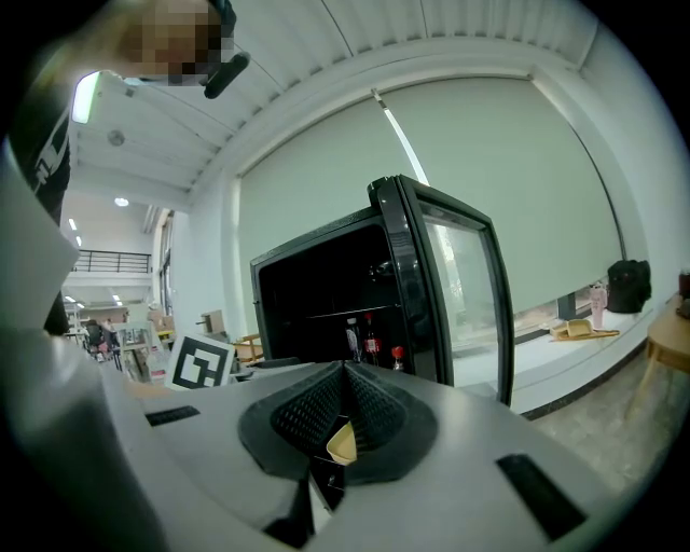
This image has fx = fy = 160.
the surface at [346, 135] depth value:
1091mm.
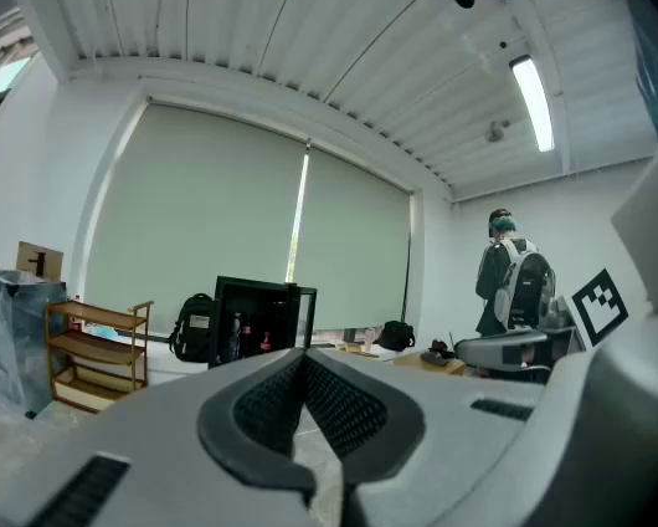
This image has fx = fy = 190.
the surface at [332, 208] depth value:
2003mm.
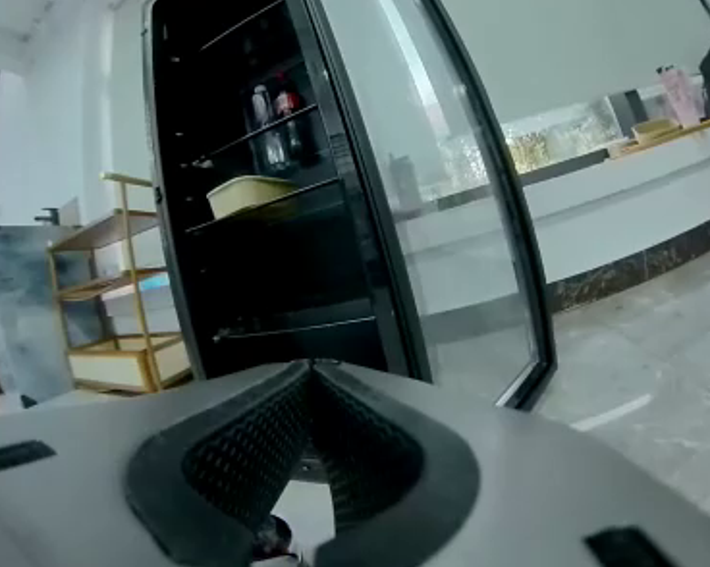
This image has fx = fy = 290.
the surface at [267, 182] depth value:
435mm.
